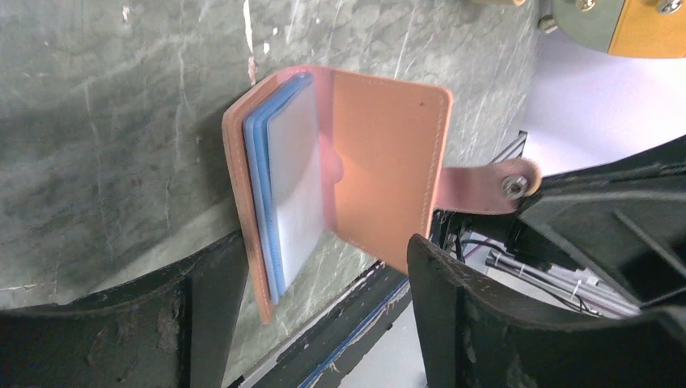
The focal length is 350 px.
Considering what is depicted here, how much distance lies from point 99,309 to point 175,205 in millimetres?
89

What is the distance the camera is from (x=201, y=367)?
0.320 feet

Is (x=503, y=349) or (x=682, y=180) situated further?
(x=682, y=180)

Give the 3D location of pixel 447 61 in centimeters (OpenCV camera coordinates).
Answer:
(9.4, -12.1, 31.0)

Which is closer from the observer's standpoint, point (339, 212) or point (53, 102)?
point (53, 102)

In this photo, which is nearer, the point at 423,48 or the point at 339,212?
the point at 339,212

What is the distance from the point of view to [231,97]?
0.153 meters

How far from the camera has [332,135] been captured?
0.185m

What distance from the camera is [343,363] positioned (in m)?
0.338

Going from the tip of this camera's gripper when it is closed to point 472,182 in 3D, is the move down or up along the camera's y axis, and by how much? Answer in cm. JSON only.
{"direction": "up", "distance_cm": 2.3}

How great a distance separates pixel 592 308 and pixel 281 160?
0.837 metres

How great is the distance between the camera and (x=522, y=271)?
2.557ft

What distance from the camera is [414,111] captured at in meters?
0.149

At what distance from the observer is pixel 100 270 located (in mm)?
133

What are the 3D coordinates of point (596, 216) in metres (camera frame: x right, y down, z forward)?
(0.101, 0.008, 0.137)

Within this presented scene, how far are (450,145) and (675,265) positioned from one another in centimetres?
25.8

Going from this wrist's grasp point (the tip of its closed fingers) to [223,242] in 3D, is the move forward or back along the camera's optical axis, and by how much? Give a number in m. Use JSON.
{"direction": "back", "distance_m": 0.024}

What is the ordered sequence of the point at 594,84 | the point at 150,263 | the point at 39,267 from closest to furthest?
the point at 39,267 → the point at 150,263 → the point at 594,84

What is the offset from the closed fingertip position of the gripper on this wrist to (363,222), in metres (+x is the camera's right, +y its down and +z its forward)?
(0.018, -0.003, 0.048)

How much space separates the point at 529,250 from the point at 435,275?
400 millimetres

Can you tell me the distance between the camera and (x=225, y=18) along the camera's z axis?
0.455 ft

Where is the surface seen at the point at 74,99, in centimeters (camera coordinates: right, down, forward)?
(-8.5, -3.0, 10.9)

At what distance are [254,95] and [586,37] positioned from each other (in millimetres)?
525

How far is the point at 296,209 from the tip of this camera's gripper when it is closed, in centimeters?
2.9

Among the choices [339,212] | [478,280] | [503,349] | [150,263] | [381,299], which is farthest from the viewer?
[381,299]

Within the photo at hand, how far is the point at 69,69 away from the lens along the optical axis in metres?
0.106

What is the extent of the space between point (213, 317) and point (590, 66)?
0.725 metres
